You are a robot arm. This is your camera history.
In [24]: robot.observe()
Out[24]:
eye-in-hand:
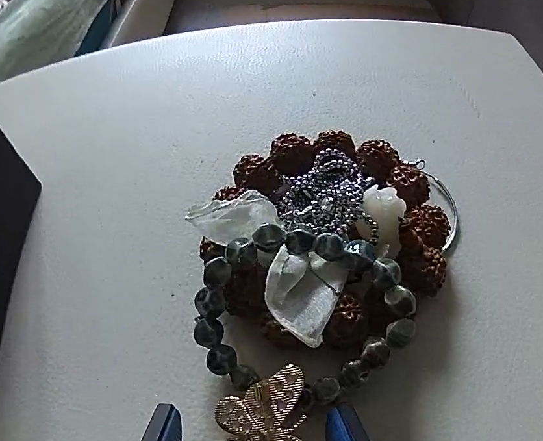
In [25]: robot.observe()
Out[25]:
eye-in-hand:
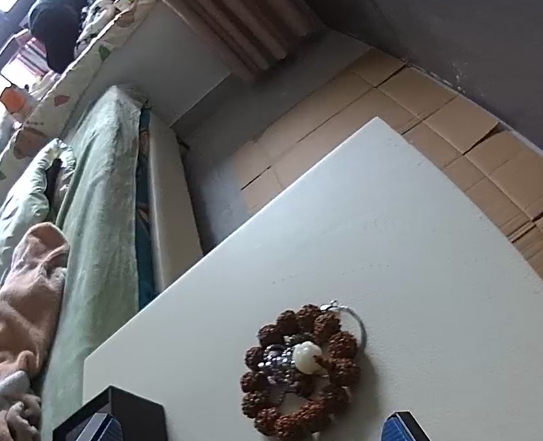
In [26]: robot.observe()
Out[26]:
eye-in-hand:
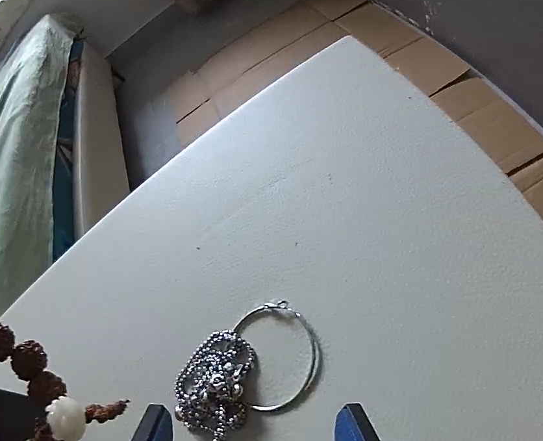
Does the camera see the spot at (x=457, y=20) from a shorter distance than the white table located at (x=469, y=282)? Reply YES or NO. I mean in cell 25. NO
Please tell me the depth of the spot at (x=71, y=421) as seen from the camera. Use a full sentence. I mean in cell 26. Measured from the camera, the spot at (x=71, y=421) is 11.9 centimetres away.
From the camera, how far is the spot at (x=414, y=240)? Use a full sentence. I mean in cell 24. The distance from the camera to the spot at (x=414, y=240) comes out to 12.7 centimetres.
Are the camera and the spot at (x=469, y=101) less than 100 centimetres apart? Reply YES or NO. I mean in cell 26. YES
